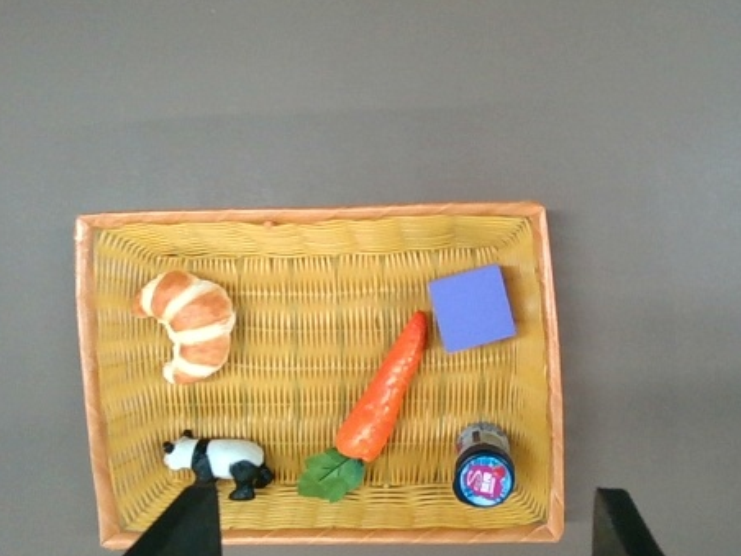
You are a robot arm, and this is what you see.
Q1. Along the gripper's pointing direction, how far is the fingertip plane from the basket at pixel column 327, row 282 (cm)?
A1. approximately 42.3 cm

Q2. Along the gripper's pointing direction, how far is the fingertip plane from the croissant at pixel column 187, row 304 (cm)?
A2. approximately 37.7 cm

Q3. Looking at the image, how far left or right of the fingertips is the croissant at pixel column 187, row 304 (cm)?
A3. left 21.0 cm

